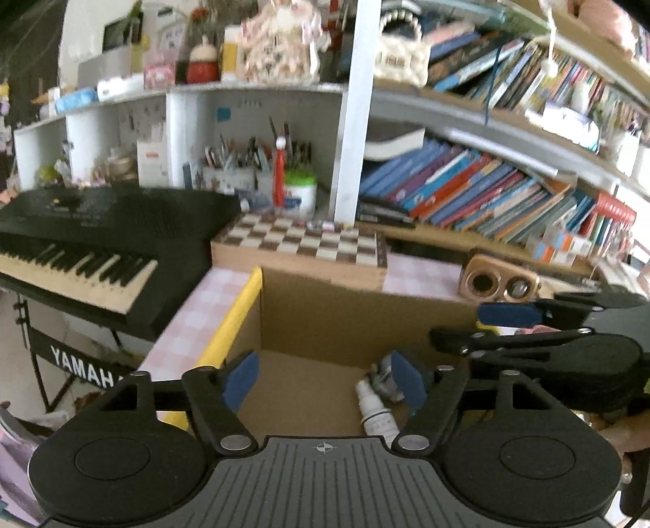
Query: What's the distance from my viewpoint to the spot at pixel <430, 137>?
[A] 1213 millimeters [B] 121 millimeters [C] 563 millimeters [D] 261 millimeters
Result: C
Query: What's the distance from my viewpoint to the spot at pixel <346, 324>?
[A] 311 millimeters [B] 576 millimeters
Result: A
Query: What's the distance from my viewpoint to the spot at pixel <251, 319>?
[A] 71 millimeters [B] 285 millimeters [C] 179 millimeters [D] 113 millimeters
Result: B
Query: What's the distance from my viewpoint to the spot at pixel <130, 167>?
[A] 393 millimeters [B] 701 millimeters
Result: B
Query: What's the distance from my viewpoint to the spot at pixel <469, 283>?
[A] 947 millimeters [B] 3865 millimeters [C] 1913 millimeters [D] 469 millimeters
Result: D
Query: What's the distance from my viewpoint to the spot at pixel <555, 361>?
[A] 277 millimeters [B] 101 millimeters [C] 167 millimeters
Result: B
